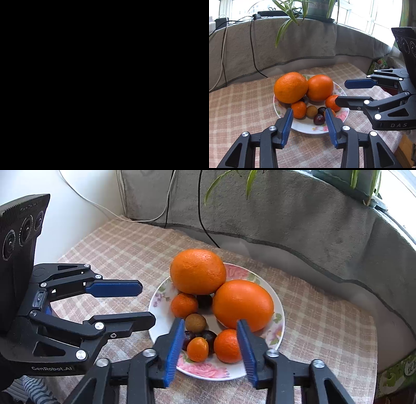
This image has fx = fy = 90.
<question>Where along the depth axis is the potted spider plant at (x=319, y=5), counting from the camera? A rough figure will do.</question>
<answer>26 centimetres</answer>
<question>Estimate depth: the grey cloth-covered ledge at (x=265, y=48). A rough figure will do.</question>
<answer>26 centimetres</answer>
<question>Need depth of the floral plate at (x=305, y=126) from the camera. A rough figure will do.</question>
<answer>17 centimetres</answer>
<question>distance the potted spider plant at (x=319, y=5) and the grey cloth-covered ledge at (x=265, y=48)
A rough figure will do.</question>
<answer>25 centimetres</answer>
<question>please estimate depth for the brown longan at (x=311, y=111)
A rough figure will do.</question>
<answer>19 centimetres</answer>
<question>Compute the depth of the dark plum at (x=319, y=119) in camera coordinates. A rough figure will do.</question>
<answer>18 centimetres</answer>
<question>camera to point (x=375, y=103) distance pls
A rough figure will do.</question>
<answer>9 centimetres</answer>
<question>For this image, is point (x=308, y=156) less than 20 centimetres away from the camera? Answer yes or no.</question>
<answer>yes</answer>
